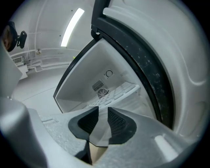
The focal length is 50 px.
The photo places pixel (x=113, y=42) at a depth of 0.099 metres.
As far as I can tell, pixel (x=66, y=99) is 0.266 metres from the camera.
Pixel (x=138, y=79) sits 0.106 metres from the camera.
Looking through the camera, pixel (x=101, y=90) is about 0.344 metres away.
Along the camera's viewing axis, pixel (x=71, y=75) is 0.162 metres out.
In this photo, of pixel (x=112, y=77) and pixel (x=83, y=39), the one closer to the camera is pixel (x=112, y=77).
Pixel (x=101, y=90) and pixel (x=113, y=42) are 0.290 metres apart.
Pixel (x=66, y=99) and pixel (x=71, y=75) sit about 0.213 metres from each other.
